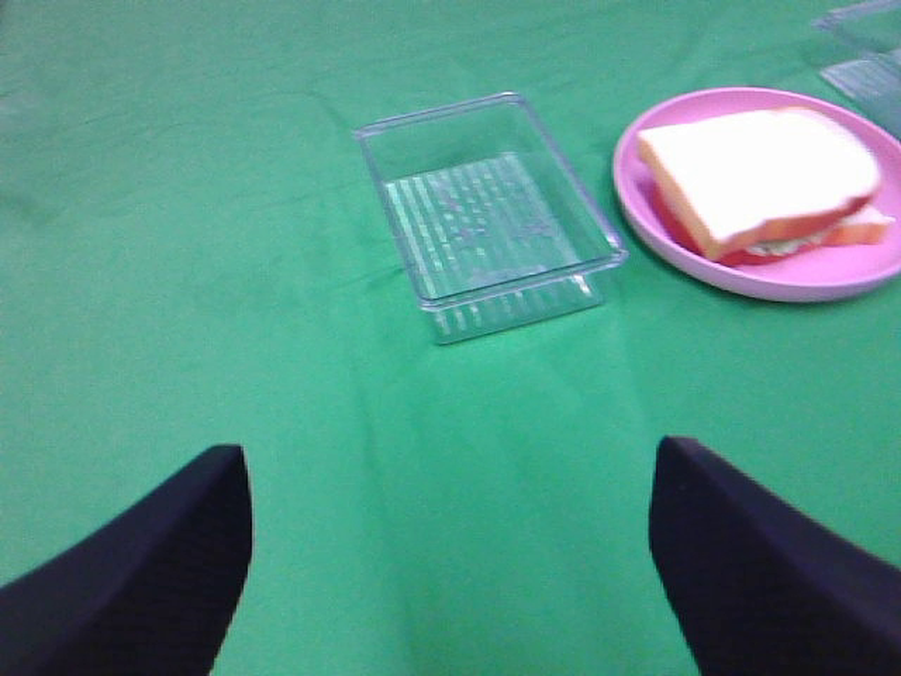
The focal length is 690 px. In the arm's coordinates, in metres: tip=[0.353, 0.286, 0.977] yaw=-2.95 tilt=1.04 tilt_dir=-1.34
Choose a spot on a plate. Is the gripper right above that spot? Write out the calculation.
Plate: at (827, 273)
Spot straight below the gripper: below the image
Error right in the image ~ 0.241 m
Error up in the image ~ 0.256 m
Image right, in the arm's axes = (cos(yaw), sin(yaw)) = (cos(-2.95), sin(-2.95)) = (-0.982, -0.190)
Image up, in the arm's axes = (-sin(yaw), cos(yaw)) = (0.190, -0.982)
Move = error right * image right + error up * image up = 0.241 * (-0.982, -0.190) + 0.256 * (0.190, -0.982) = (-0.188, -0.297) m
Goal = tip + move = (0.353, 0.286) + (-0.188, -0.297) = (0.165, -0.011) m
Distance to move = sqrt((-0.188)**2 + (-0.297)**2) = 0.352 m
Lined up (within 0.02 m)? 0.352 >= 0.02, so no
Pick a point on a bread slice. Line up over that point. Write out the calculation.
Bread slice: at (752, 176)
Spot straight below the gripper: below the image
Error right in the image ~ 0.194 m
Error up in the image ~ 0.306 m
Image right, in the arm's axes = (cos(yaw), sin(yaw)) = (cos(-2.95), sin(-2.95)) = (-0.982, -0.190)
Image up, in the arm's axes = (-sin(yaw), cos(yaw)) = (0.190, -0.982)
Move = error right * image right + error up * image up = 0.194 * (-0.982, -0.190) + 0.306 * (0.190, -0.982) = (-0.132, -0.337) m
Goal = tip + move = (0.353, 0.286) + (-0.132, -0.337) = (0.221, -0.051) m
Distance to move = sqrt((-0.132)**2 + (-0.337)**2) = 0.362 m
Already lined up (within 0.02 m)? 0.362 >= 0.02, so no
